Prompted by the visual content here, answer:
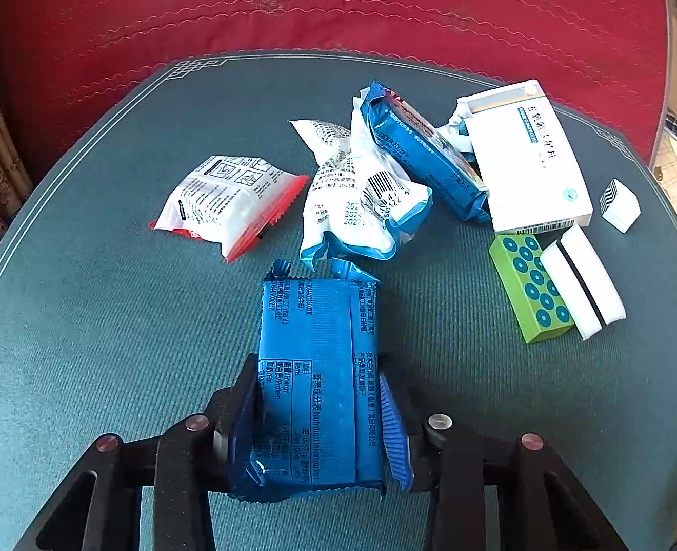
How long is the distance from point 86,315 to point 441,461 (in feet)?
0.584

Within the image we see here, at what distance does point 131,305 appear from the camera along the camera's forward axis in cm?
13.9

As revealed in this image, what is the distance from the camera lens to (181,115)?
25.1 centimetres

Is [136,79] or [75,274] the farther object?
[136,79]

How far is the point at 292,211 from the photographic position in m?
0.181

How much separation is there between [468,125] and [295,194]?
0.122m

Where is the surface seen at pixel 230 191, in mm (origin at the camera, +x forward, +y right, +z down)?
(149, -54, -42)

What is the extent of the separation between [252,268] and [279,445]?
0.300 ft

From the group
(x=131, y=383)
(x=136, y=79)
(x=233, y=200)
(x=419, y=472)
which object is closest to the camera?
(x=419, y=472)

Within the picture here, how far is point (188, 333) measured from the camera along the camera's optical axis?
13.4cm

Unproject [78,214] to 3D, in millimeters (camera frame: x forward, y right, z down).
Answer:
(174, -193, -47)

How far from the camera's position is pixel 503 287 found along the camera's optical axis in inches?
6.28

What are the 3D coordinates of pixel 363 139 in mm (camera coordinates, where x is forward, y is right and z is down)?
(150, 13, -68)

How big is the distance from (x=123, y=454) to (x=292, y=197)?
0.482 feet

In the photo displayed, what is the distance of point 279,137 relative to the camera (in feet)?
0.740

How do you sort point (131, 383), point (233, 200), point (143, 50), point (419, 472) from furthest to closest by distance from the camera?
point (143, 50) > point (233, 200) > point (131, 383) > point (419, 472)

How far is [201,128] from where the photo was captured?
0.771 ft

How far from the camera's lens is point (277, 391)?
3.97 inches

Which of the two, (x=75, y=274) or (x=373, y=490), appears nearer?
(x=373, y=490)

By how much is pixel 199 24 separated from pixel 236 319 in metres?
0.541

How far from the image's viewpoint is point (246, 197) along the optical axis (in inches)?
5.85

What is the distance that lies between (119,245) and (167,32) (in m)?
0.488

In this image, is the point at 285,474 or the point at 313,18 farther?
the point at 313,18
